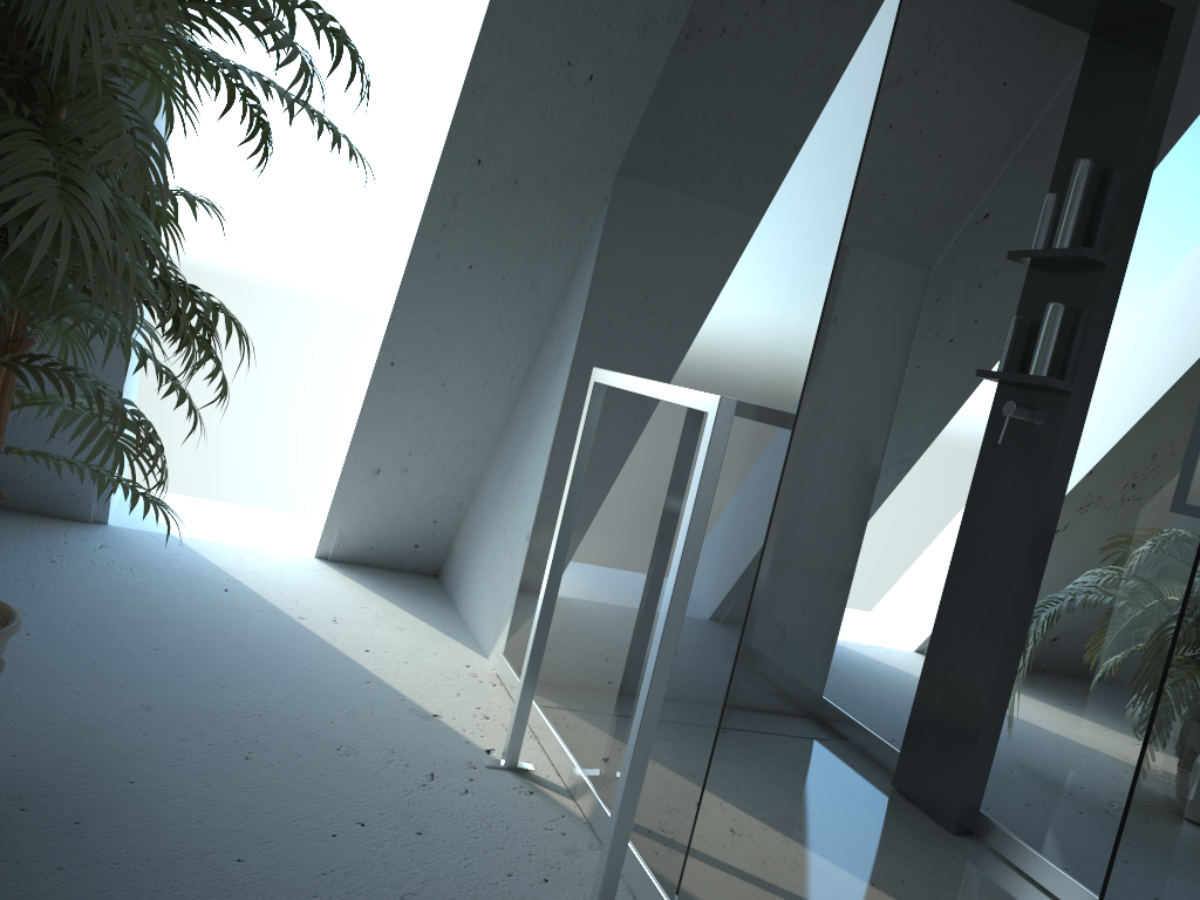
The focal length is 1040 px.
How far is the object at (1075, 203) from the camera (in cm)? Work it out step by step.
Endpoints: (1087, 158), (1062, 248)
Physical size ≈ 21.6 cm
Apparent size = √((1087 − 1062)² + (248 − 158)²) = 93 px
Depth = focal length × physical size ÷ apparent size = 1040 × 21.6 ÷ 93 = 241.5 cm
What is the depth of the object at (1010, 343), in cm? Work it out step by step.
Endpoints: (1015, 314), (1003, 372)
Physical size ≈ 14.3 cm
Apparent size = √((1015 − 1003)² + (372 − 314)²) = 59 px
Depth = focal length × physical size ÷ apparent size = 1040 × 14.3 ÷ 59 = 252.1 cm
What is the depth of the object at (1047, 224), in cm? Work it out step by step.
Endpoints: (1054, 193), (1039, 249)
Physical size ≈ 13.9 cm
Apparent size = √((1054 − 1039)² + (249 − 193)²) = 58 px
Depth = focal length × physical size ÷ apparent size = 1040 × 13.9 ÷ 58 = 249.2 cm
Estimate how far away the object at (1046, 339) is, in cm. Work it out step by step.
Endpoints: (1056, 301), (1036, 376)
Physical size ≈ 17.7 cm
Apparent size = √((1056 − 1036)² + (376 − 301)²) = 78 px
Depth = focal length × physical size ÷ apparent size = 1040 × 17.7 ÷ 78 = 236.0 cm
